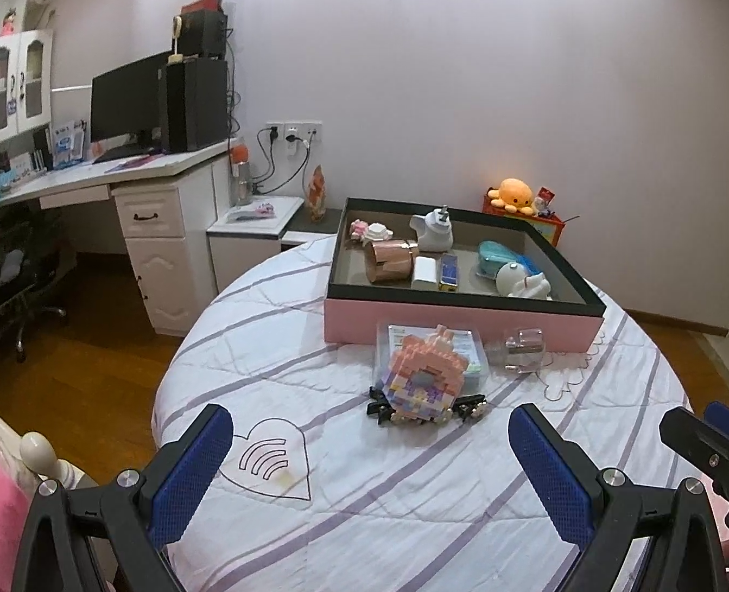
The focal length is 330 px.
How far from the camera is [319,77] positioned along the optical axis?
3.833 ft

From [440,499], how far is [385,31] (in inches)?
58.06

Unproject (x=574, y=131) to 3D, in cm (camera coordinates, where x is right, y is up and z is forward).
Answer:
(95.0, 76.2, 117.0)

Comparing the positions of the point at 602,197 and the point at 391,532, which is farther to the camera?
the point at 602,197

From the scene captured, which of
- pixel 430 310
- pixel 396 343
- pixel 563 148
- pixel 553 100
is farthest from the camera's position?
pixel 563 148

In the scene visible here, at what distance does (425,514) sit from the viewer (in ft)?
0.556

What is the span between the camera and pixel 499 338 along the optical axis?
294mm

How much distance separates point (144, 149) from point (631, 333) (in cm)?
164.1

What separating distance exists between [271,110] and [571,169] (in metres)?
1.383

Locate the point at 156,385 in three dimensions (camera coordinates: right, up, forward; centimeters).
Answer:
(-79.4, -33.1, 106.1)

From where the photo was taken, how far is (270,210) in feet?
4.026

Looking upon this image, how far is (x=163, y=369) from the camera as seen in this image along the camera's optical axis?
1.134 metres

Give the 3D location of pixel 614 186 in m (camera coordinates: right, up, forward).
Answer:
(1.253, 0.566, 1.271)

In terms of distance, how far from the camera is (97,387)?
0.994 meters

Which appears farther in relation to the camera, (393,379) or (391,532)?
(393,379)

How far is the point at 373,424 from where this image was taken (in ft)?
0.746

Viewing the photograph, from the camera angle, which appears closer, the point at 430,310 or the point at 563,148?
the point at 430,310

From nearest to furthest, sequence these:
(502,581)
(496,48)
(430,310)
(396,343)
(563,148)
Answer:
(502,581)
(396,343)
(430,310)
(496,48)
(563,148)

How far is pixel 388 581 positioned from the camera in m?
0.132

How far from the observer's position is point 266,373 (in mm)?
257

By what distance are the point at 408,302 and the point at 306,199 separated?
1298 millimetres

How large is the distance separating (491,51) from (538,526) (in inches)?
59.72

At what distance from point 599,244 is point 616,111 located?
72.4 cm
